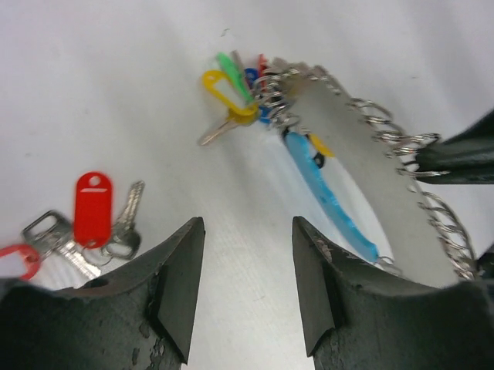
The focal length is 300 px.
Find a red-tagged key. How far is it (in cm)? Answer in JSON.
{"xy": [93, 188], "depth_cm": 19.2}
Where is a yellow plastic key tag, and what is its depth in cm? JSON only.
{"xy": [214, 81], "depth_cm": 23.3}
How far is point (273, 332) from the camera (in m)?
0.226
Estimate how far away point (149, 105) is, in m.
0.213
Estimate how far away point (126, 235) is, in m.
0.196
